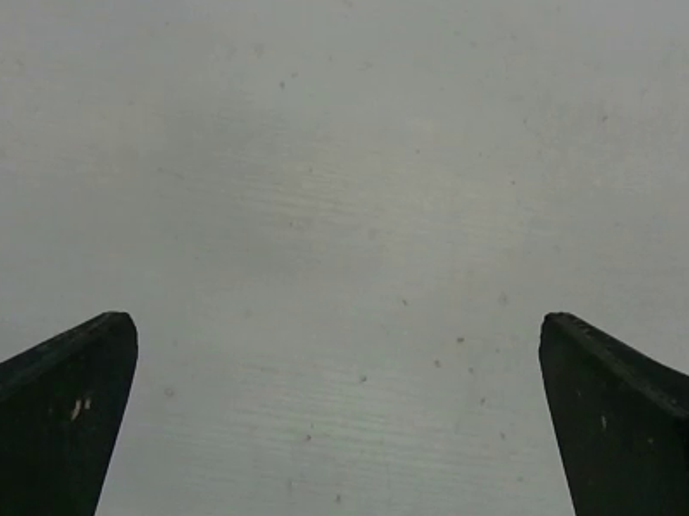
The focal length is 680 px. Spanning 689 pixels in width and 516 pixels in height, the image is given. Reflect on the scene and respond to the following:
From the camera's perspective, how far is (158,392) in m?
0.292

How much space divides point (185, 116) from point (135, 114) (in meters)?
0.021

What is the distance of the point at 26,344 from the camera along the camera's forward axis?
281 mm

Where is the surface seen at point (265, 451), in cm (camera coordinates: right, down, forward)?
(-3.5, 8.6, 30.2)

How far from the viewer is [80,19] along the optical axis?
11.28 inches

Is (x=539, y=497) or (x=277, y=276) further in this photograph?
(x=539, y=497)

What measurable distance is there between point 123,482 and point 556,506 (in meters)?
0.207

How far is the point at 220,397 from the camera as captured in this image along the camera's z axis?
298 millimetres

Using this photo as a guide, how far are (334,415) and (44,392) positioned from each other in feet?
0.691

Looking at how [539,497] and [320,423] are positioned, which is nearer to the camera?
[320,423]

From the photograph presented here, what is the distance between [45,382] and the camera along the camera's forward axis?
0.110 m

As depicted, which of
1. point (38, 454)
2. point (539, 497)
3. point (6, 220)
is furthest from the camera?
point (539, 497)

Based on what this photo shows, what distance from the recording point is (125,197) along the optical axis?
290 mm

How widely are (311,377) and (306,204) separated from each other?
0.078 meters

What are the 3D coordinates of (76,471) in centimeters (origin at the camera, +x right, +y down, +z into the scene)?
(-4.8, 3.8, 12.2)

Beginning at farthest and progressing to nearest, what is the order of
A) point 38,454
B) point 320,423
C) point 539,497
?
1. point 539,497
2. point 320,423
3. point 38,454

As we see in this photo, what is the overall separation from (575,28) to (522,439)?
8.21 inches

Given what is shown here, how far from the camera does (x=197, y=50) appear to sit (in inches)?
11.70

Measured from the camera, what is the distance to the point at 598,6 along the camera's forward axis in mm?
341

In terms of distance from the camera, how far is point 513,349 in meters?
0.329

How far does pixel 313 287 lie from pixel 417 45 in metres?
0.125

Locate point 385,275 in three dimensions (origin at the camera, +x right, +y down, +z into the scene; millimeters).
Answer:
(19, 8, 315)

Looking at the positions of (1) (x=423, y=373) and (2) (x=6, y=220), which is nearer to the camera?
(2) (x=6, y=220)
